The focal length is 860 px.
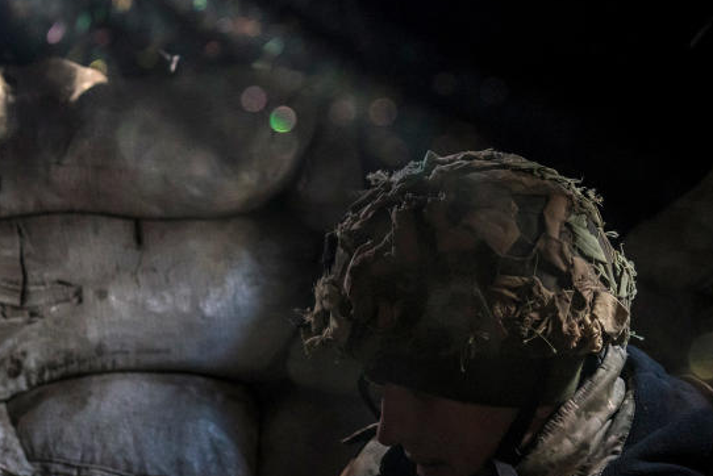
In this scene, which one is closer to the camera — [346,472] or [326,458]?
[346,472]

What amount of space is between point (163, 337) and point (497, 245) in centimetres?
205

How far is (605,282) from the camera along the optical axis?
5.08 ft

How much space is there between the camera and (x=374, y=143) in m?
3.22

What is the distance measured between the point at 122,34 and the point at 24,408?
1.47 metres

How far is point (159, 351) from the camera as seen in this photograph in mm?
3296

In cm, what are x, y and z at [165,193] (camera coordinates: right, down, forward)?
(-67, -17, 318)

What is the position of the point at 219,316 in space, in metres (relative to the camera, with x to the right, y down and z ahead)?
(-0.49, 0.28, 3.26)

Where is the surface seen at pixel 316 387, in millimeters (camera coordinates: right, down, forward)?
(-142, 565, 3372)

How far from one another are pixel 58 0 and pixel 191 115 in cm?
90

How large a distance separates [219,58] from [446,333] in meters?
2.19

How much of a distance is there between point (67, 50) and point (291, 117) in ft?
3.44

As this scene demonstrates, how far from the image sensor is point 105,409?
128 inches

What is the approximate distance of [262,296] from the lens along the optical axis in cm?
328

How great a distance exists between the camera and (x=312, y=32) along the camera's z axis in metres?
3.38

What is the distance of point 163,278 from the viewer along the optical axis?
328 centimetres

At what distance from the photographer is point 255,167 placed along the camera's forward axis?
3.18 meters

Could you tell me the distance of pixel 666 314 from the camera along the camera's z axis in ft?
10.4

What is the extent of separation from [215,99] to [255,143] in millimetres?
233

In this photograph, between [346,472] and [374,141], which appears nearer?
[346,472]
